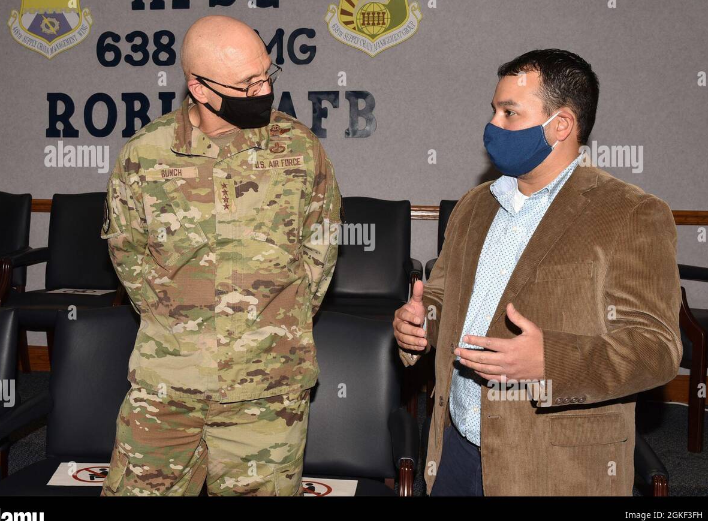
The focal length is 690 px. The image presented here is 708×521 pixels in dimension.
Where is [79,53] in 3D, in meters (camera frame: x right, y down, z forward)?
(-1.79, -1.35, 4.51)

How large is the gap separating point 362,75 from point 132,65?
1488 mm

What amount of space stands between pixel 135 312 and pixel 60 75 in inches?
118

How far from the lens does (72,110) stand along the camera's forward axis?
454 cm

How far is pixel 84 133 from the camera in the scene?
14.9ft

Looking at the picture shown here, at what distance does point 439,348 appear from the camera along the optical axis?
1622 mm

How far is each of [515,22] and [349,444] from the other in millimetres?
3070

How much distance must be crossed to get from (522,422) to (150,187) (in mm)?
1042

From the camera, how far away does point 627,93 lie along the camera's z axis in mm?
4179

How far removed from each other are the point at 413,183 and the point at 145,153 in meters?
2.84

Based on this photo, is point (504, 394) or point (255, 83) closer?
point (504, 394)

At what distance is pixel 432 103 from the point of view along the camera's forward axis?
4.34 m

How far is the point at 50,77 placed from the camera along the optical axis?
14.9 ft

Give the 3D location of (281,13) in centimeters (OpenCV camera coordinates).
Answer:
(-46, -155, 435)

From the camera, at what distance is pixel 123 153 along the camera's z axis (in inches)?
69.3

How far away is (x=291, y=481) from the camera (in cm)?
179

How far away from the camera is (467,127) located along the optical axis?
4.34 metres

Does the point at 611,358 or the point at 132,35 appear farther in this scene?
the point at 132,35

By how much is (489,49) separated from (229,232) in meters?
3.04

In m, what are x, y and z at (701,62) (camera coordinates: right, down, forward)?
(2.04, -1.16, 4.12)
